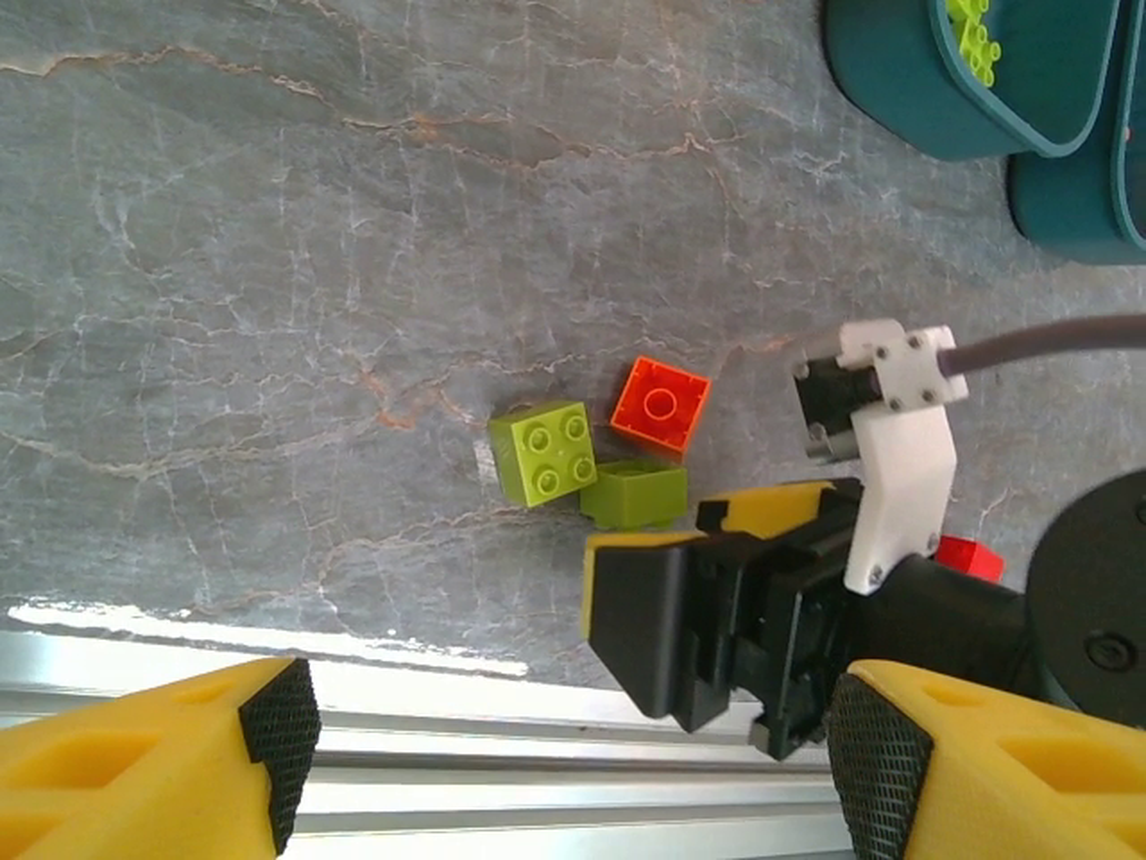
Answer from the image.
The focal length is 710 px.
If the teal tub located at (897, 63) were slid to the red lego located at (663, 398), which way would it move in the image, down or up?
=> down
If you use the red lego located at (663, 398) as a reference, is the teal tub located at (897, 63) on the left or the right in the photo?
=> right
Based on the image, is the red lego located at (663, 398) less than 1cm across? Reply YES or NO.
=> NO
